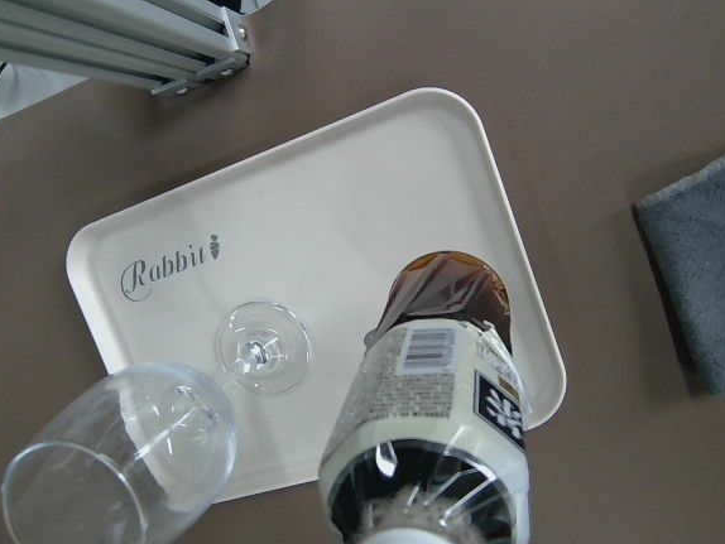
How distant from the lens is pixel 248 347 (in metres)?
0.410

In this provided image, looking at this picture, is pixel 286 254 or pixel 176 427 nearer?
pixel 176 427

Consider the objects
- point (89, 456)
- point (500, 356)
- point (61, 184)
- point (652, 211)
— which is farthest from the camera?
point (61, 184)

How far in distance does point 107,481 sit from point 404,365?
0.459ft

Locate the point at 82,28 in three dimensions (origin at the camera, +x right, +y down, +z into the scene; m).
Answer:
(-0.119, -0.104, 0.247)

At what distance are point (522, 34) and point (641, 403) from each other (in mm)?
236

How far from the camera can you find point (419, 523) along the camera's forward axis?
113 mm

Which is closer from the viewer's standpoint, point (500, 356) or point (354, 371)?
point (500, 356)

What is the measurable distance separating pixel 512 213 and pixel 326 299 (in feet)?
0.436

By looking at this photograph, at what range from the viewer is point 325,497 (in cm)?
13.4

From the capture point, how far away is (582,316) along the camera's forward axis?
1.191ft

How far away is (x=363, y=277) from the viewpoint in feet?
1.266

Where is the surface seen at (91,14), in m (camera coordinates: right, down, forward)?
(-0.112, -0.106, 0.239)

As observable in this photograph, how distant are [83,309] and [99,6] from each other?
0.252 metres

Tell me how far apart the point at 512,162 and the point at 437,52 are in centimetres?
8.0

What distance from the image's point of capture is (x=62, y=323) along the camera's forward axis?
1.454 feet

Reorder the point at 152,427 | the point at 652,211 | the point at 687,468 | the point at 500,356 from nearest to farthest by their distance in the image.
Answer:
the point at 500,356 → the point at 152,427 → the point at 652,211 → the point at 687,468

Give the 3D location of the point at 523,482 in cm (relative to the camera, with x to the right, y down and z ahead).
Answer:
(3.4, 4.5, 12.5)

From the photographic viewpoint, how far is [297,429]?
0.417 meters

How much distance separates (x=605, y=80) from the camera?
13.17 inches

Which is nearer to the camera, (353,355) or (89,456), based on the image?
(89,456)

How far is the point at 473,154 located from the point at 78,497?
27.1cm

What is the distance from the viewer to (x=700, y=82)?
1.066ft
